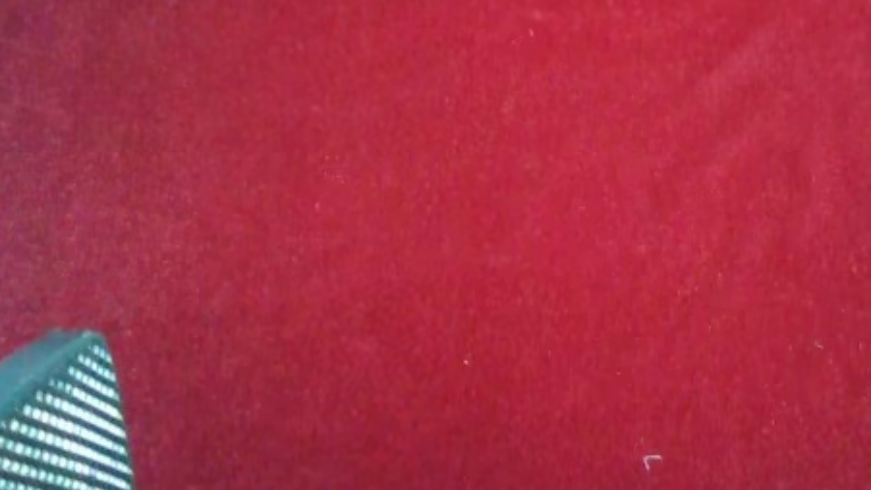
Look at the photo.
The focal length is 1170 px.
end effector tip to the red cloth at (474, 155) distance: 12 inches
